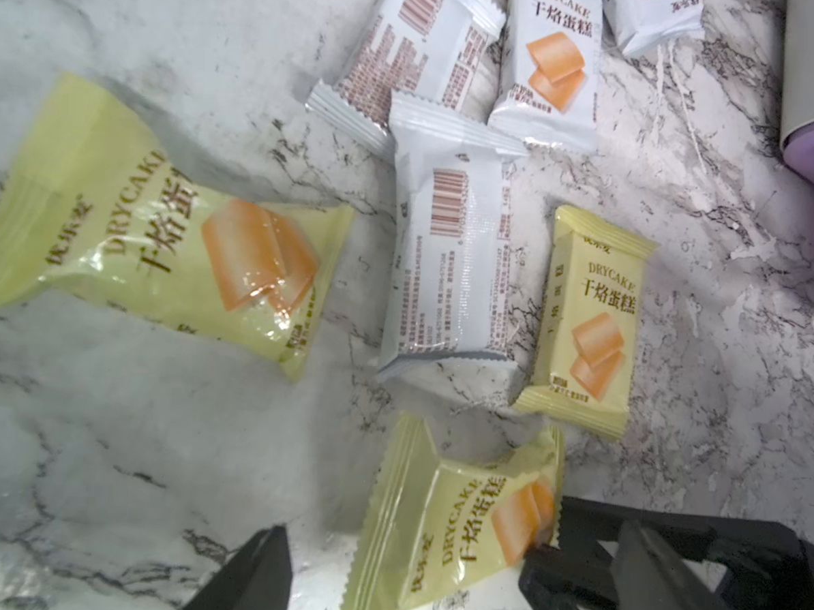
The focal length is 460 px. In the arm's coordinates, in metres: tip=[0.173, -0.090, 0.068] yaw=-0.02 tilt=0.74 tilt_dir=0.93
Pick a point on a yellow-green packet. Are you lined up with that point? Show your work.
Yellow-green packet: at (457, 518)
Going straight down, the gripper lands at: (358, 477)
Offset right in the picture ≈ 0.017 m
Offset up in the picture ≈ -0.005 m
Picture right, in the arm's axes = (cos(yaw), sin(yaw)) = (cos(-0.02), sin(-0.02)) = (1.000, -0.020)
Picture up, in the arm's axes = (-sin(yaw), cos(yaw)) = (0.020, 1.000)
Move = offset right × picture right + offset up × picture up = 0.017 × (1.000, -0.020) + (-0.005) × (0.020, 1.000) = (0.017, -0.005) m
Target = tip + move = (0.173, -0.090) + (0.017, -0.005) = (0.190, -0.095) m
Length of the move = √(0.017² + (-0.005)²) = 0.018 m
Lined up (within 0.02 m)? 0.018 < 0.02, so yes
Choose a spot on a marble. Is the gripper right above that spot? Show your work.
Marble: at (34, 461)
Going straight down, the gripper lands at: (358, 477)
Offset right in the picture ≈ -0.083 m
Offset up in the picture ≈ 0.013 m
Picture right, in the arm's axes = (cos(yaw), sin(yaw)) = (cos(-0.02), sin(-0.02)) = (1.000, -0.020)
Picture up, in the arm's axes = (-sin(yaw), cos(yaw)) = (0.020, 1.000)
Move = offset right × picture right + offset up × picture up = -0.083 × (1.000, -0.020) + 0.013 × (0.020, 1.000) = (-0.083, 0.015) m
Target = tip + move = (0.173, -0.090) + (-0.083, 0.015) = (0.090, -0.075) m
Length of the move = √((-0.083)² + 0.015²) = 0.084 m
Lined up (within 0.02 m)? 0.084 ≥ 0.02, so no
